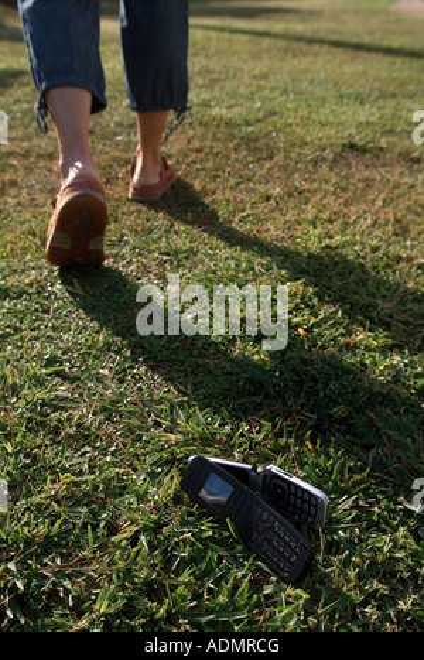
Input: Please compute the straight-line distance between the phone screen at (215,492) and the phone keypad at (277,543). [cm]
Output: 7.4cm.
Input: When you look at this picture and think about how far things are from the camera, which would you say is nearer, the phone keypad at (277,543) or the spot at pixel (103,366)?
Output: The phone keypad at (277,543).
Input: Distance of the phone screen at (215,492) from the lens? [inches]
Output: 28.7in.
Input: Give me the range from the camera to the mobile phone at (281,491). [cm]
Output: 73.5cm.
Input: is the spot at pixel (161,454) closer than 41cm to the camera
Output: No.
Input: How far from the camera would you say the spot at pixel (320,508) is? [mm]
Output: 717mm.
